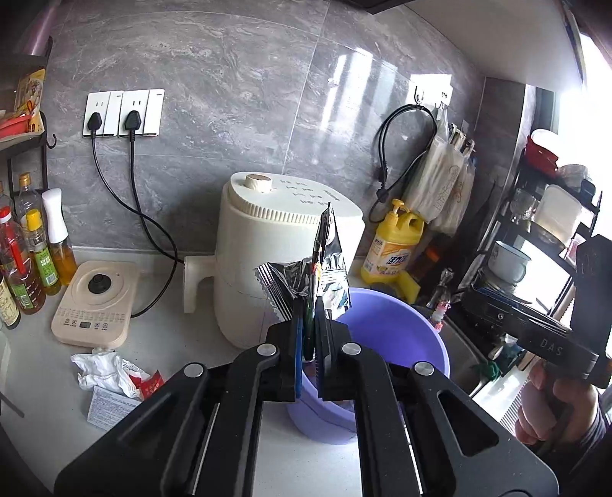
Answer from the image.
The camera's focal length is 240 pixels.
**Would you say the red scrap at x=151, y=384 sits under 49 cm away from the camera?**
Yes

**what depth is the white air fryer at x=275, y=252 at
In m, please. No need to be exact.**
That's 0.27 m.

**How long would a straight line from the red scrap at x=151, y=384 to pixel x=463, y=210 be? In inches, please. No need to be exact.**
They're about 32 in apart.

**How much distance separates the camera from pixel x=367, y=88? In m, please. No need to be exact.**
I'd estimate 0.43 m.

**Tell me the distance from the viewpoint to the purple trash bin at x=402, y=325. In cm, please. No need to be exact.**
It's about 30 cm away.

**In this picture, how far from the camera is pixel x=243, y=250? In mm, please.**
I'd estimate 277 mm.

